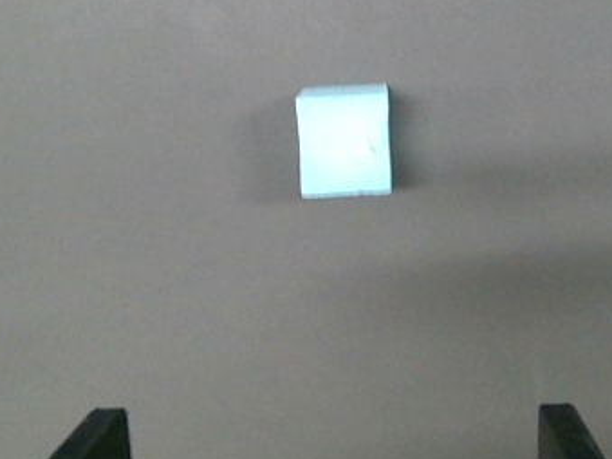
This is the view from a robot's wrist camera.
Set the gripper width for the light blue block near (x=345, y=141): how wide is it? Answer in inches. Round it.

2 inches

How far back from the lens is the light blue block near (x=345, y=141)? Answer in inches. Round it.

17 inches

